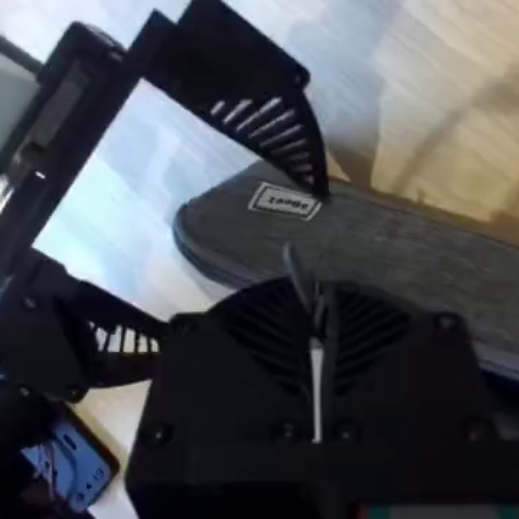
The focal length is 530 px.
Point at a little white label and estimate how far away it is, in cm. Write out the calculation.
Pixel: (274, 199)
Edges: (254, 195), (318, 207)
Size in the image = √((318 − 254)² + (207 − 195)²) = 65 px
True size ≈ 3.5 cm
Depth = focal length × true size ÷ size in the image = 530 × 3.5 ÷ 65 = 28.5 cm
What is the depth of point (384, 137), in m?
0.298
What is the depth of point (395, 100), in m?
0.291
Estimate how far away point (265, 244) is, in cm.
24.0
